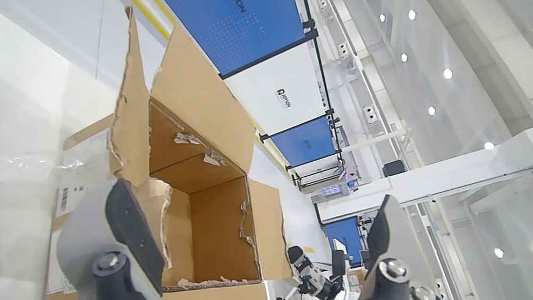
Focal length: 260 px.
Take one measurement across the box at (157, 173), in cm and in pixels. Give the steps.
Real size ≈ 45.5 cm
Endpoints: (63, 154), (279, 198)
Apparent size = √((279 - 63)² + (198 - 154)²) = 220 px
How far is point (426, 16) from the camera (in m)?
6.82
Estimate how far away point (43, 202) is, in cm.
32.1
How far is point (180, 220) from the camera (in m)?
0.57
